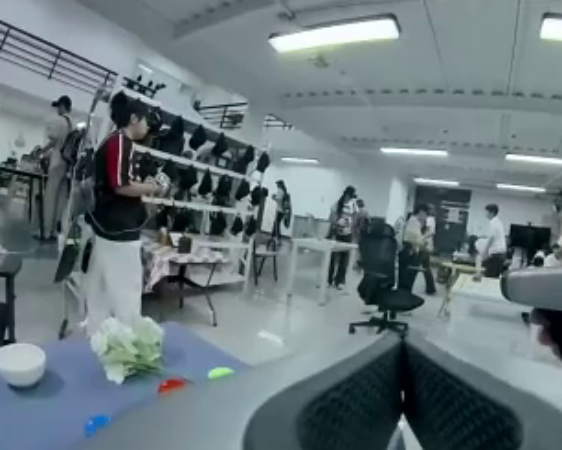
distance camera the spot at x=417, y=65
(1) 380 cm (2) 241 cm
2

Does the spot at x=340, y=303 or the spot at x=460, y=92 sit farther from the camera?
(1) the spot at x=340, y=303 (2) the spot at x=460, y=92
1

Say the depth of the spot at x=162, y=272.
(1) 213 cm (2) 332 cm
1

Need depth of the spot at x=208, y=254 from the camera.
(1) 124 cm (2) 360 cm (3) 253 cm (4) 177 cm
3

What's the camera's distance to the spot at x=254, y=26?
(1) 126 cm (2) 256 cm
2

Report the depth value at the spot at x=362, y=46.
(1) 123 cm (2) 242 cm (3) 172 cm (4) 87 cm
2

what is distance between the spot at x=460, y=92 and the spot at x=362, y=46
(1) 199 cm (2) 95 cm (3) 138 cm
3

